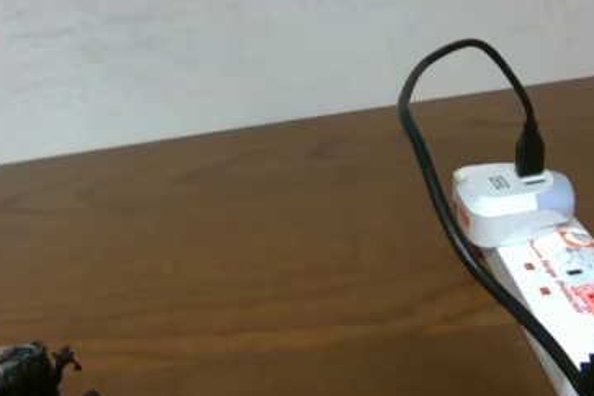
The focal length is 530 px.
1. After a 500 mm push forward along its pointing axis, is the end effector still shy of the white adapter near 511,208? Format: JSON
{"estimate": false}
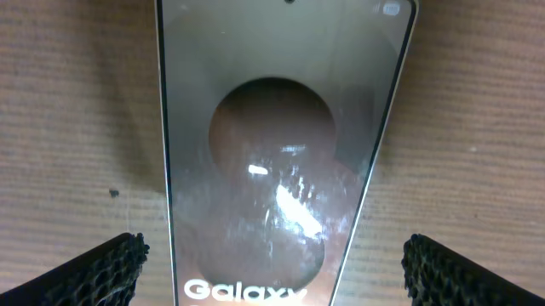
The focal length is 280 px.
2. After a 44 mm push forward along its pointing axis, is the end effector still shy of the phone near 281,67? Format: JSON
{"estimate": false}
